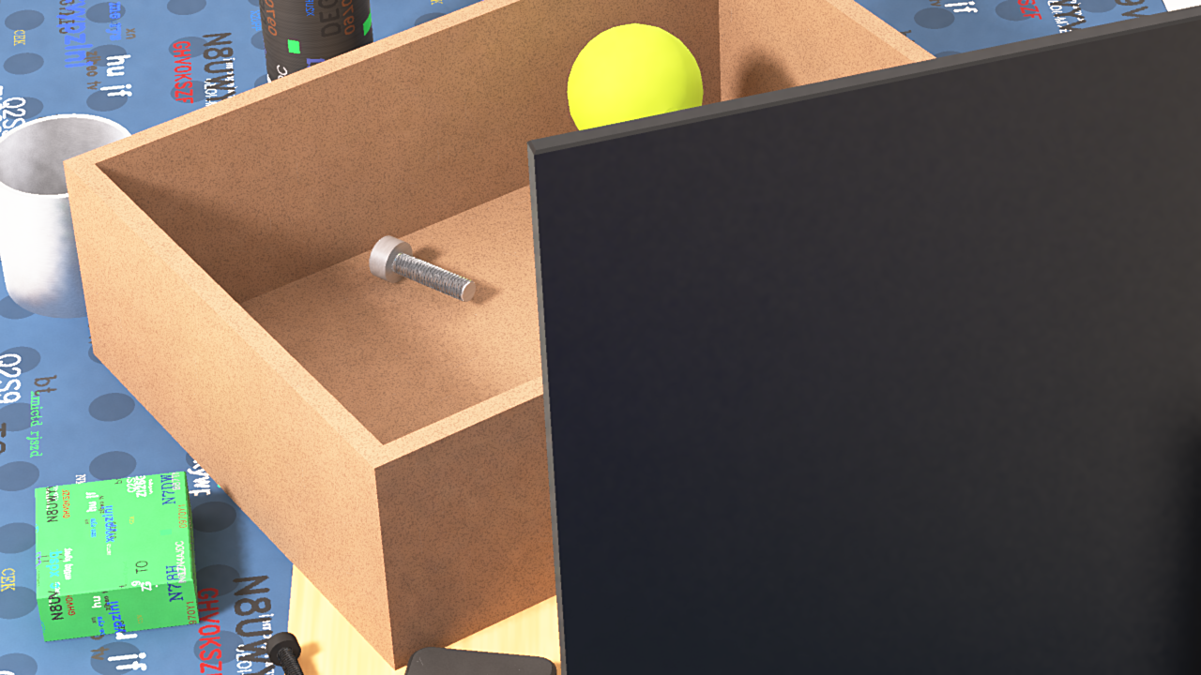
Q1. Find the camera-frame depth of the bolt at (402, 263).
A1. around 6.1 feet

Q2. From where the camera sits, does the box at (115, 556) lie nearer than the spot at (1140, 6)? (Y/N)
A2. Y

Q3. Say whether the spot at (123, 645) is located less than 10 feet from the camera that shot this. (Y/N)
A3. Y

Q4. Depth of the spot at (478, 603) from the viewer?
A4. around 5.4 feet

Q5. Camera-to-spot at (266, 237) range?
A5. around 6.1 feet

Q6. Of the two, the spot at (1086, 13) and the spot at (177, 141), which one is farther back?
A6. the spot at (1086, 13)

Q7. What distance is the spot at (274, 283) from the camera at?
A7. around 6.1 feet

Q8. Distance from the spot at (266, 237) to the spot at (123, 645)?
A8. around 0.9 feet

